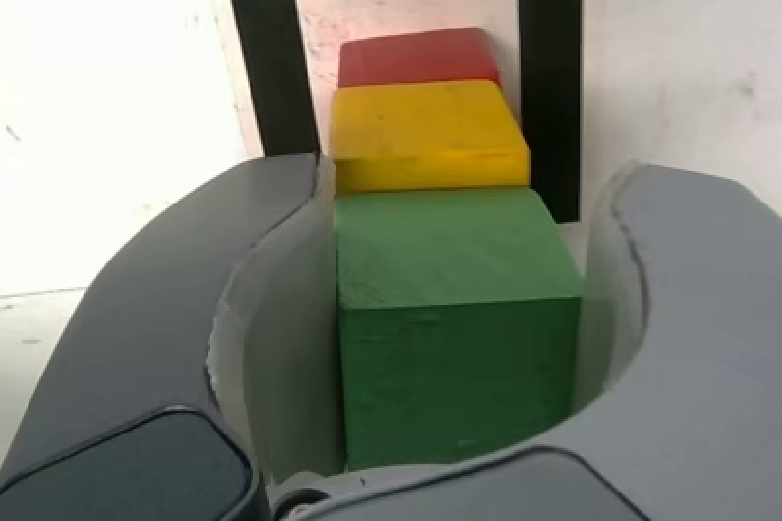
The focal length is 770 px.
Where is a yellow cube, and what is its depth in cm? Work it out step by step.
Pixel: (403, 136)
Opposite edges: (330, 139), (518, 132)
Apparent size = sqrt((518 - 330)^2 + (139 - 132)^2) = 188 px
Real size ≈ 3.9 cm
Distance = focal length * real size / apparent size = 770 * 3.9 / 188 = 16.0 cm
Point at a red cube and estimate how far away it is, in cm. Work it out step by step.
Pixel: (456, 52)
Opposite edges: (340, 59), (491, 55)
Apparent size = sqrt((491 - 340)^2 + (59 - 55)^2) = 151 px
Real size ≈ 4.1 cm
Distance = focal length * real size / apparent size = 770 * 4.1 / 151 = 20.9 cm
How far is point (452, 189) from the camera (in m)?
0.150
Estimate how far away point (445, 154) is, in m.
0.151
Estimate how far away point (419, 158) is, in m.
0.151
